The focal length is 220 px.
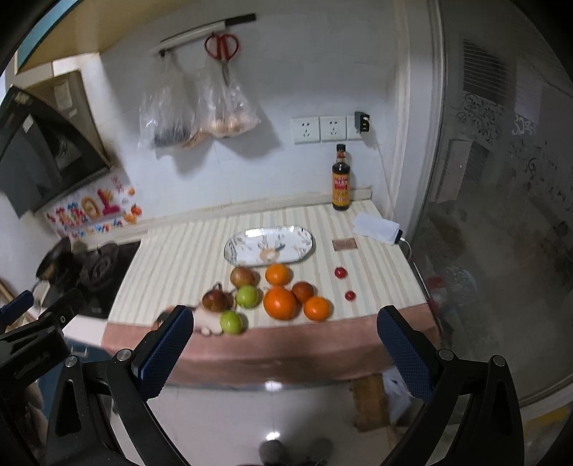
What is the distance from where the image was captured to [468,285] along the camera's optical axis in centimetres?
47.1

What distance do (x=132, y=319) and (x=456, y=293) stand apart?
3.316 ft

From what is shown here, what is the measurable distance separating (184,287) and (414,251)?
0.838 m

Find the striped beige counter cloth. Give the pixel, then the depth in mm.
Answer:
[186, 257], 717 mm

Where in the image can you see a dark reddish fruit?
(303,291)

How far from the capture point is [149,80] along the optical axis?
0.404 metres

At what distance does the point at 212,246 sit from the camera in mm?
742

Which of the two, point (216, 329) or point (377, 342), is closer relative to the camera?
point (377, 342)

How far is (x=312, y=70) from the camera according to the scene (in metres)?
0.506

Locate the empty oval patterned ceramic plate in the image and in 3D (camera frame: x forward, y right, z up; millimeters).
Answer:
[269, 245], at (700, -50, -6)

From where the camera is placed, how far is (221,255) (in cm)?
70.7

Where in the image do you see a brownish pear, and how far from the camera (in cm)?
(242,276), 57.2 cm

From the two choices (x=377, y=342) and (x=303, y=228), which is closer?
(x=377, y=342)

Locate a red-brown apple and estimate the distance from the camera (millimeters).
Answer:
[215, 300], 519 millimeters

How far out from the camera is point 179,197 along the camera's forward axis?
2.603 ft

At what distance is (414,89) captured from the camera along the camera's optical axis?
16.27 inches

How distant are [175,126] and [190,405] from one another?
53.04 inches

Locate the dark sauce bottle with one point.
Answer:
[340,179]

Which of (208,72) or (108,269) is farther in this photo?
(108,269)

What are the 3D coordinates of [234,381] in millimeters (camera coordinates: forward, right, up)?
(532, -144, -388)

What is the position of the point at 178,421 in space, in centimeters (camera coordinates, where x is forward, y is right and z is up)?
(85.9, -61.7, -101.7)

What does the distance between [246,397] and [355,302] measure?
2.967ft

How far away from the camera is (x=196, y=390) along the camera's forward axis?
39.68 inches
